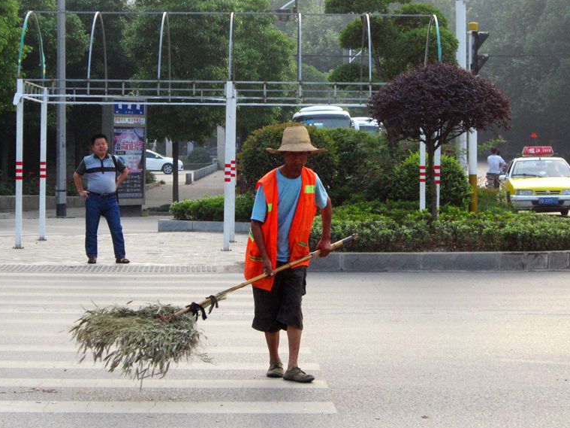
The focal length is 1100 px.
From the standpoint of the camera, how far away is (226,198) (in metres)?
17.7

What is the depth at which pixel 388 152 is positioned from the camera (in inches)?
887

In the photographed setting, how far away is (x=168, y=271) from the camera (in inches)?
594

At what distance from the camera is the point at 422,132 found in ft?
57.3

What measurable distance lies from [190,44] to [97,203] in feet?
58.0

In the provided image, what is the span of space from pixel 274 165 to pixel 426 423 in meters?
16.1

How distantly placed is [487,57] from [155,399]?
14788 mm

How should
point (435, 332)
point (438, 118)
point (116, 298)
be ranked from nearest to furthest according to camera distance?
point (435, 332) → point (116, 298) → point (438, 118)

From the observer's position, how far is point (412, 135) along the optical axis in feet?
56.7

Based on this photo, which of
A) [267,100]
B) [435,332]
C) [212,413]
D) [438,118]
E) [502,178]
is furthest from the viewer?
[502,178]

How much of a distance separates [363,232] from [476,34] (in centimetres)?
621

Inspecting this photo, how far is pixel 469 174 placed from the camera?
20034 mm

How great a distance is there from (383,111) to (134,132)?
13.3 meters

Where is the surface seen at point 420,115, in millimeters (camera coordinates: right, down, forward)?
(2039, -1484, 16488)

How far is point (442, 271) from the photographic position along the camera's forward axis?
1524 cm

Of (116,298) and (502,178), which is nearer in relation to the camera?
(116,298)

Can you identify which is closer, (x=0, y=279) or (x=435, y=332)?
(x=435, y=332)

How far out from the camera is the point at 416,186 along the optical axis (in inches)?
829

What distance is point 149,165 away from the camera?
57.9m

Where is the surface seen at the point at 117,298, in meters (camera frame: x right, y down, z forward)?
(-1.79, 0.91, 11.81)

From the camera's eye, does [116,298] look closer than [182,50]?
Yes

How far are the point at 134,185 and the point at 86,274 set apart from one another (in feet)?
49.8

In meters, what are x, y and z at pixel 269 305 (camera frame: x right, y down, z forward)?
(-0.11, 0.62, 7.57)
